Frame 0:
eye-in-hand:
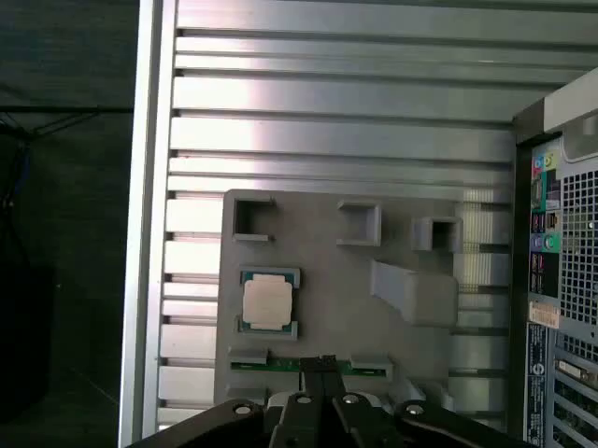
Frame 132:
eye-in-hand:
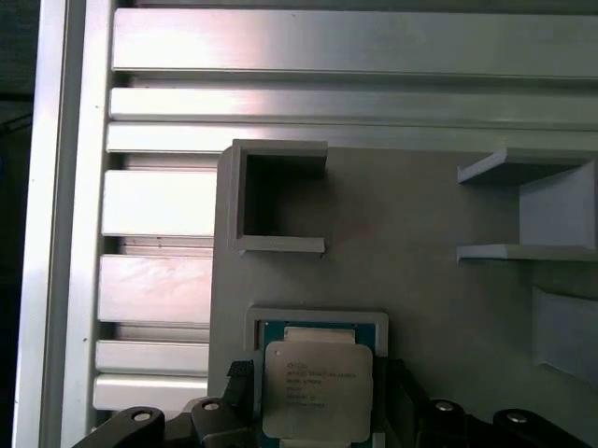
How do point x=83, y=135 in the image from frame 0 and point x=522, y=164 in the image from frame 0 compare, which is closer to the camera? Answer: Point x=522, y=164 in the image from frame 0
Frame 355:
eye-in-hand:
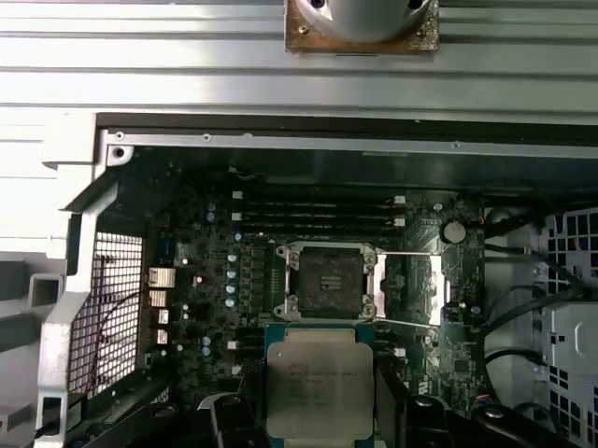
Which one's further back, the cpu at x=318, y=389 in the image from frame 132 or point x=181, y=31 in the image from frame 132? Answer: Point x=181, y=31 in the image from frame 132
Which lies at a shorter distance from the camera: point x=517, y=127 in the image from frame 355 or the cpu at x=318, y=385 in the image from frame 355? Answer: The cpu at x=318, y=385 in the image from frame 355
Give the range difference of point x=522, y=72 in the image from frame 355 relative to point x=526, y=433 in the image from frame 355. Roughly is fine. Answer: 1 foot
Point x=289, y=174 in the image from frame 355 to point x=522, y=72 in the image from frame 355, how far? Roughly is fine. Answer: 1 foot
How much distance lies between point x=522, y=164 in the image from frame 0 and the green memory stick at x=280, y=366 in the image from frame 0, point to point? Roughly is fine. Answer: 1 foot
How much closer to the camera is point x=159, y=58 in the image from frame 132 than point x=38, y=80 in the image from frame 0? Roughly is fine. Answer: 4 feet
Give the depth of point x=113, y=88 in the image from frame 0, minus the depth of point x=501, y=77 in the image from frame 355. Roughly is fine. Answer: 3 feet
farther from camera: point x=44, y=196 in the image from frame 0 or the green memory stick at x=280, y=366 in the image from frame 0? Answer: Point x=44, y=196 in the image from frame 0
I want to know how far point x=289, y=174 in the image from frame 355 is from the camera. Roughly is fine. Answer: 1 foot
